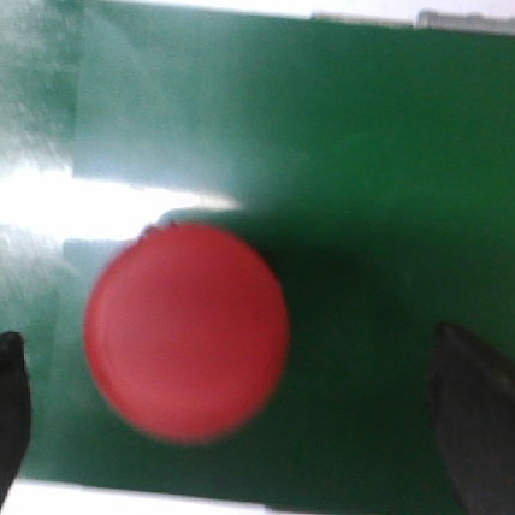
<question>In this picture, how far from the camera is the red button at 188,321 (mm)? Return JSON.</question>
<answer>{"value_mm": 126}</answer>
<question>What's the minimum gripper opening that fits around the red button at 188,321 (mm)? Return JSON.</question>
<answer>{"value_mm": 46}</answer>
